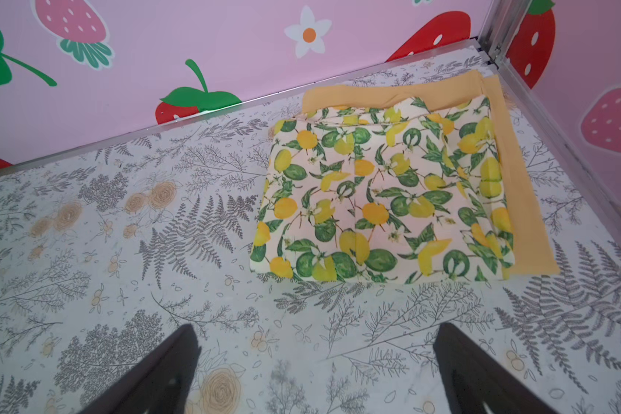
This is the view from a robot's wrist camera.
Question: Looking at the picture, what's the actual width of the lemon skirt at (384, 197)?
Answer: approx. 22.7cm

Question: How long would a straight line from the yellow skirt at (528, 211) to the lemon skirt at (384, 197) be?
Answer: approx. 14.4cm

